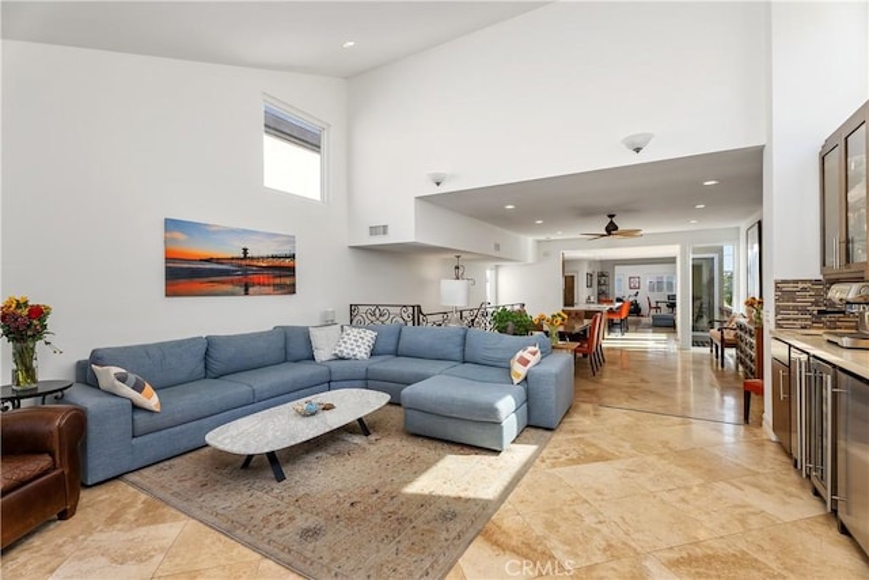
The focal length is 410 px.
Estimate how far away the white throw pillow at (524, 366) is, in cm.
377.7
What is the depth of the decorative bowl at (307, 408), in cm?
309.6
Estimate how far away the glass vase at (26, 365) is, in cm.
278.3
